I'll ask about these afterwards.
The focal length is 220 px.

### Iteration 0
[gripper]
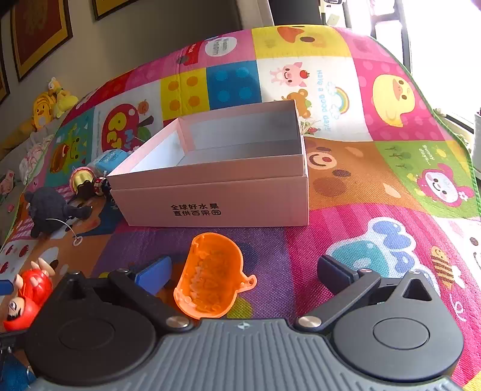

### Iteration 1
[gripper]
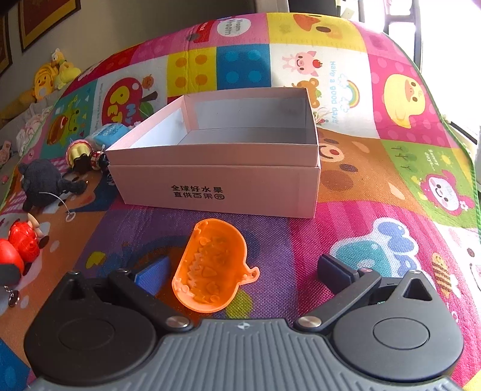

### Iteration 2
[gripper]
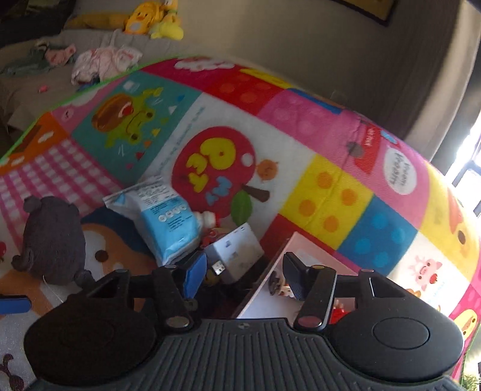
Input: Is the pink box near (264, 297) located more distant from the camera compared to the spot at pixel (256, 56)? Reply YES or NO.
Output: NO
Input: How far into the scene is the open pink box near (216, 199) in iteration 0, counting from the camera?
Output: The scene depth at the open pink box near (216, 199) in iteration 0 is 18.9 cm.
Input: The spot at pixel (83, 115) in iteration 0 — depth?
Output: The scene depth at the spot at pixel (83, 115) in iteration 0 is 44.0 cm.
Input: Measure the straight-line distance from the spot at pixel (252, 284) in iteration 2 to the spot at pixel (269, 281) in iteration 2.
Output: Going straight from the spot at pixel (252, 284) in iteration 2 to the spot at pixel (269, 281) in iteration 2 covers 3.1 cm.
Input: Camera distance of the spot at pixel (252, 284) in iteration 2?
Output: The z-distance from the camera to the spot at pixel (252, 284) in iteration 2 is 24.0 cm.
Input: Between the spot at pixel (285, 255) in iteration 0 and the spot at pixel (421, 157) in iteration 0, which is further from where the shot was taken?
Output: When the spot at pixel (421, 157) in iteration 0 and the spot at pixel (285, 255) in iteration 0 are compared by camera distance, the farther is the spot at pixel (421, 157) in iteration 0.
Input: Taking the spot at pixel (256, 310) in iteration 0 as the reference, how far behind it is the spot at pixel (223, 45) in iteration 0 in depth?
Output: Behind the spot at pixel (256, 310) in iteration 0, at a greater camera distance, sits the spot at pixel (223, 45) in iteration 0, by 25.1 cm.
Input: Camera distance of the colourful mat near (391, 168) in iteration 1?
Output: The camera sees the colourful mat near (391, 168) in iteration 1 at a depth of 28.8 cm.
